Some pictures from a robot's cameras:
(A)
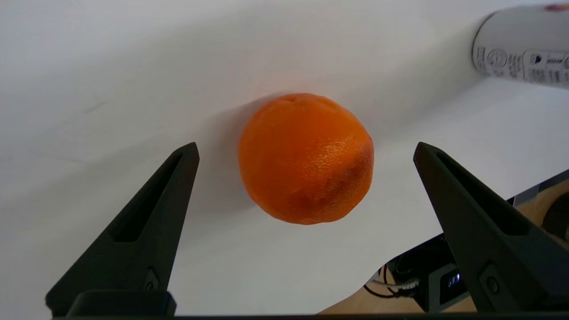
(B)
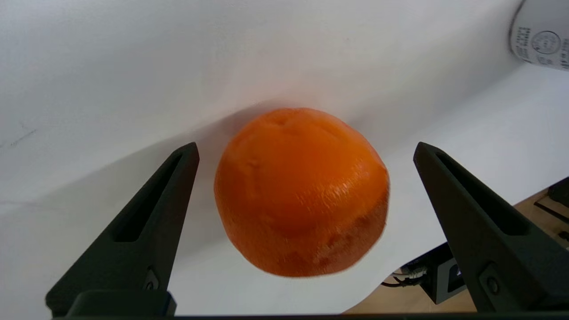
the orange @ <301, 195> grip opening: 7 cm
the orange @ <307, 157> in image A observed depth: 13 cm
